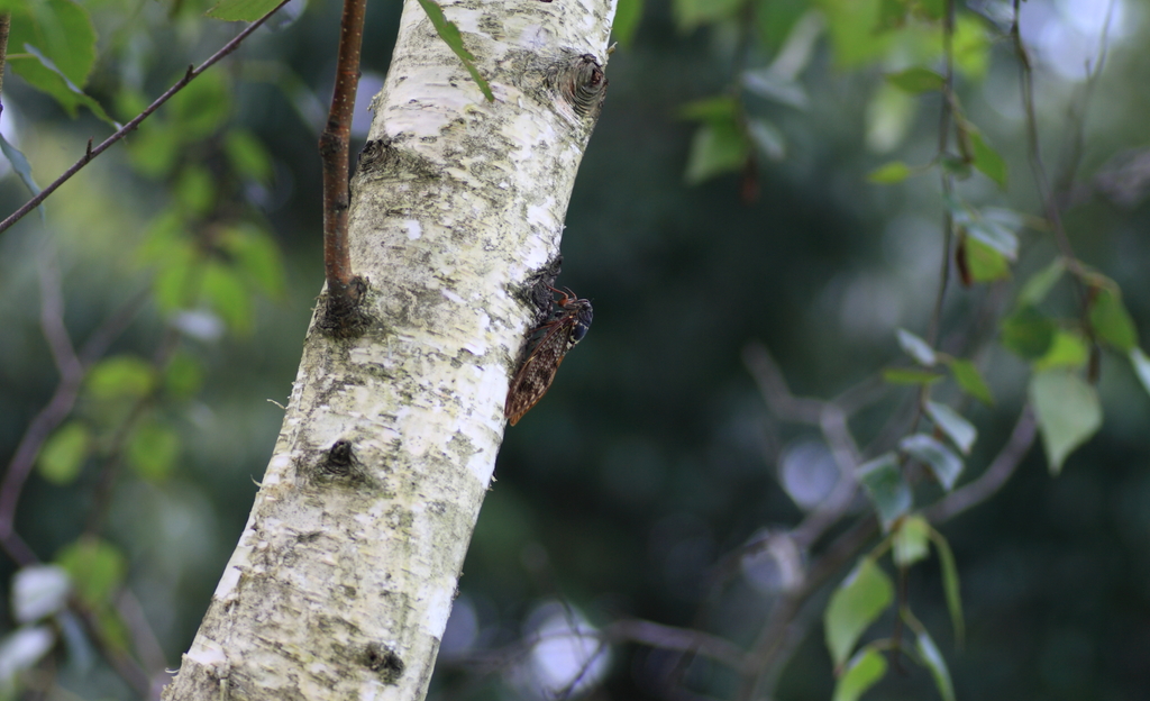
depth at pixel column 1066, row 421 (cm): 46.5
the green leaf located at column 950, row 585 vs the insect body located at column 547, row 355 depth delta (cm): 7.0
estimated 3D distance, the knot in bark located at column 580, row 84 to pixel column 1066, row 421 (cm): 27.3
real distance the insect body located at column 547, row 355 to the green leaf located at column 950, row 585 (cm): 21.7
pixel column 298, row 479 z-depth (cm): 31.7
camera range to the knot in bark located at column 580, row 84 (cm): 36.0
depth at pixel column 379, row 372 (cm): 32.2
